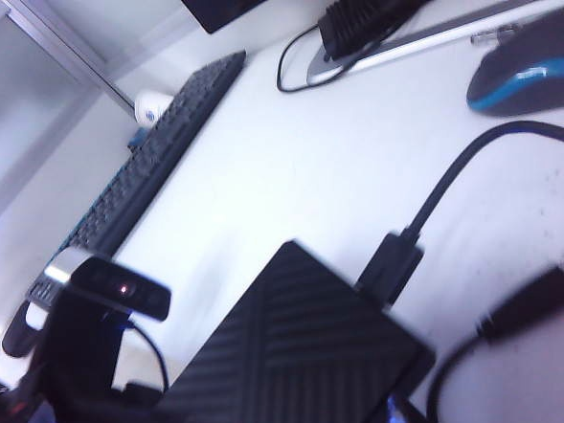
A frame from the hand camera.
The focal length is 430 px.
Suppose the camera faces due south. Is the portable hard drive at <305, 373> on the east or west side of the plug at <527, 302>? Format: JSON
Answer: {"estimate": "east"}
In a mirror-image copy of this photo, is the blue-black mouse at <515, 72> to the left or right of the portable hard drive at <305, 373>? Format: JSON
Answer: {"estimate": "left"}
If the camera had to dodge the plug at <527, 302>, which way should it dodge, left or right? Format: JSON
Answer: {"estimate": "left"}
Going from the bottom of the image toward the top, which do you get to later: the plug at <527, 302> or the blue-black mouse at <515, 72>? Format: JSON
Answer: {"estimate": "the blue-black mouse"}
